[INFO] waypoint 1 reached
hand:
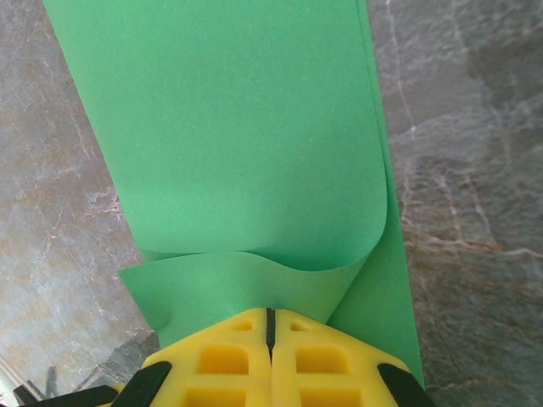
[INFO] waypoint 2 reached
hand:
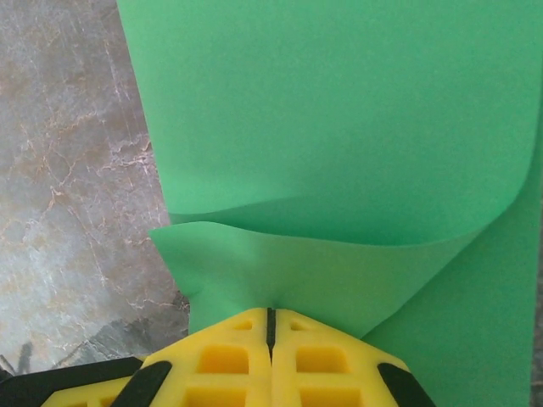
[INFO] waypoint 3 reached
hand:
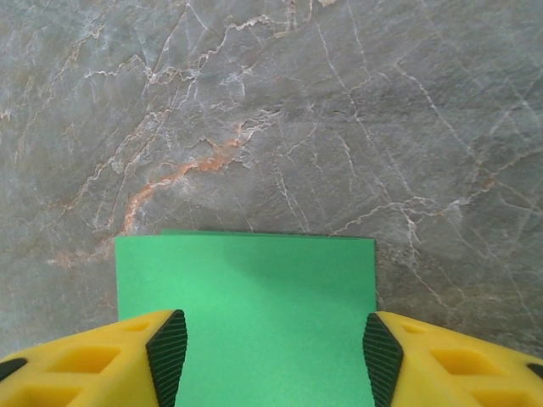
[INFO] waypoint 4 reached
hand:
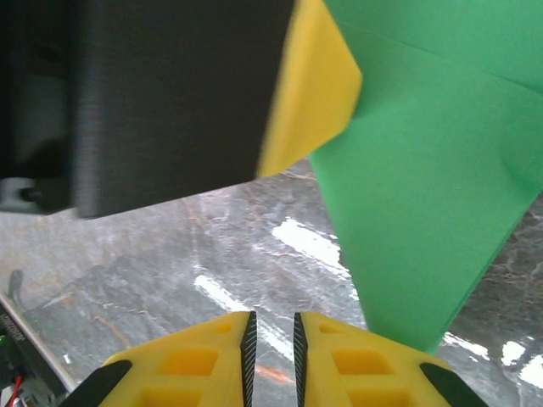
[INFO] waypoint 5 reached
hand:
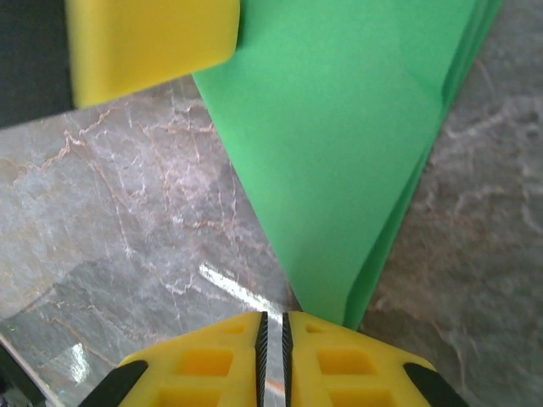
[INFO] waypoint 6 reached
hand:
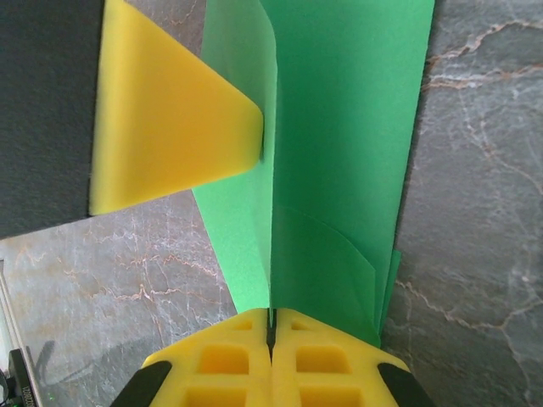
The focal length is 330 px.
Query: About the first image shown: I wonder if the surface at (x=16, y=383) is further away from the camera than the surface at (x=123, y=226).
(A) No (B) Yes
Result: (B)
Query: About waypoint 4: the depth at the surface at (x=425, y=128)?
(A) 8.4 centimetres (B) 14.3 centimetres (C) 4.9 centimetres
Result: (A)
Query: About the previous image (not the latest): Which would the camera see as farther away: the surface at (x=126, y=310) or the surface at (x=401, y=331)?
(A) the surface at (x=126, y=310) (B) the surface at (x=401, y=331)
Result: (A)
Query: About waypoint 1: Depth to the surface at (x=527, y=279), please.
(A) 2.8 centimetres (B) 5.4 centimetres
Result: (B)
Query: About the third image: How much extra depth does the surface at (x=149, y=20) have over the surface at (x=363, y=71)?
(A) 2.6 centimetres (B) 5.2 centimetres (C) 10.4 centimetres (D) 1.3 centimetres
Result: (B)
